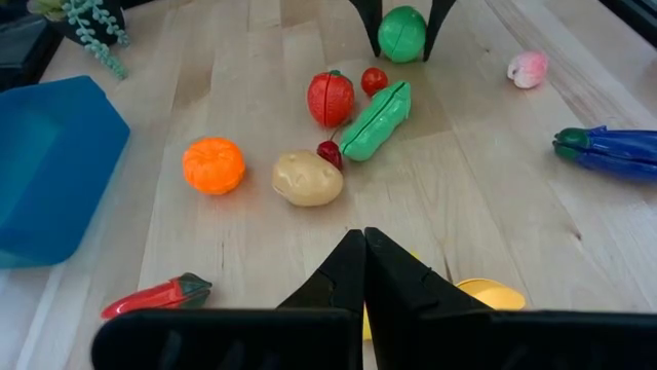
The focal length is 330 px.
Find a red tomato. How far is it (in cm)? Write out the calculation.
Pixel: (375, 78)
Opposite edges: (363, 87), (384, 72)
Size in the image = √((384 - 363)² + (87 - 72)²) = 26 px
Physical size ≈ 2.4 cm
Depth = focal length · physical size / size in the image = 330 · 2.4 / 26 = 30.5 cm
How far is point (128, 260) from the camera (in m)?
0.283
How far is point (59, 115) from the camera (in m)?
0.378
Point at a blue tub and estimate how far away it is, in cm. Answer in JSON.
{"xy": [65, 132], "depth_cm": 29.7}
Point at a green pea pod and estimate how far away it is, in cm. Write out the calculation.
Pixel: (384, 114)
Opposite edges: (365, 109), (391, 133)
Size in the image = √((391 - 365)² + (133 - 109)²) = 35 px
Physical size ≈ 2.9 cm
Depth = focal length · physical size / size in the image = 330 · 2.9 / 35 = 27.3 cm
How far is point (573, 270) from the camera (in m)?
0.205
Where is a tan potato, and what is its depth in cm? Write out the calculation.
Pixel: (306, 179)
Opposite edges: (277, 162), (334, 197)
Size in the image = √((334 - 277)² + (197 - 162)²) = 67 px
Physical size ≈ 5.2 cm
Depth = focal length · physical size / size in the image = 330 · 5.2 / 67 = 25.6 cm
